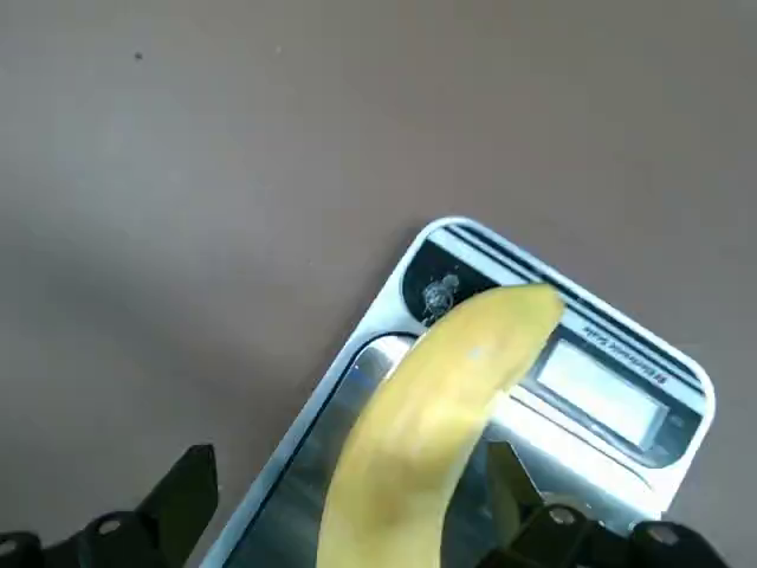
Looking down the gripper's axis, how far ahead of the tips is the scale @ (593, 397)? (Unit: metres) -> roughly 0.035 m
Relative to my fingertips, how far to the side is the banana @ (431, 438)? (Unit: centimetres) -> right 2.5 cm
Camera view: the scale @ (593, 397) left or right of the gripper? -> right
